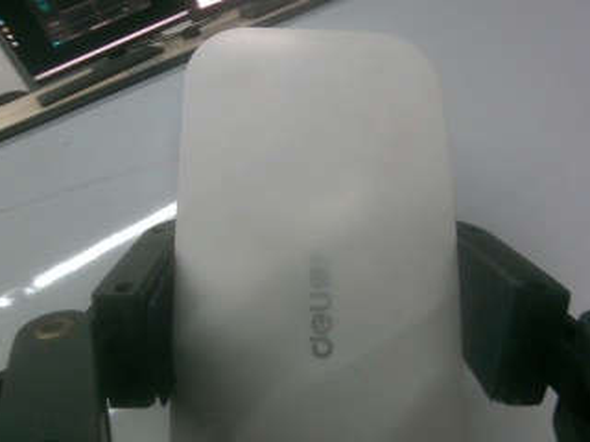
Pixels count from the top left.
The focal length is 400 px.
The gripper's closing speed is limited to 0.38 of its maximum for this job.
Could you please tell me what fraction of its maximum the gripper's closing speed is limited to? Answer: 0.38 of its maximum
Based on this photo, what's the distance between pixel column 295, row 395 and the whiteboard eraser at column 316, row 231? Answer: roughly 0.034 metres
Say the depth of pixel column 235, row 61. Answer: Somewhere near 0.092 metres.
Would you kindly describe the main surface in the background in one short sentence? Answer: It is a smooth, pale grey surface with a bright streak of reflected light.
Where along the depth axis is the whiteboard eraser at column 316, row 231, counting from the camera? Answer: It's roughly 0.086 metres from the lens.
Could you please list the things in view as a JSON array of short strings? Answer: ["white rounded object marked deli", "black gripper jaws", "computer monitor", "pale smooth surface"]
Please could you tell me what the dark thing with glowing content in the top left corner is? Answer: A computer monitor
